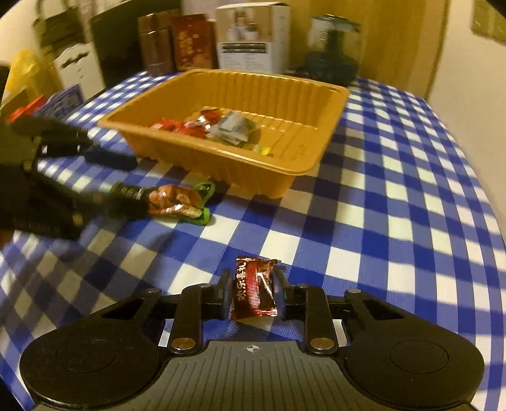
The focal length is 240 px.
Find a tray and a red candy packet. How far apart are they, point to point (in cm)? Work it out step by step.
Tray: at (221, 168), depth ≈ 22.0 cm
Red candy packet: at (253, 296), depth ≈ 13.1 cm
Gap in the image plane ≈ 9.7 cm
Depth gap = 22.0 - 13.1 = 8.9 cm
Distance = √(gap in the image plane² + depth gap²) = √(9.7² + 8.9²) = 13.2 cm
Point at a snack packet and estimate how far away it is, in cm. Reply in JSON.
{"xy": [177, 199], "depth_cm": 20.3}
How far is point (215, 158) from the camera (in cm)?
21.1
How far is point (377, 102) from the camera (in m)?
0.404
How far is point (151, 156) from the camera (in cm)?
27.4
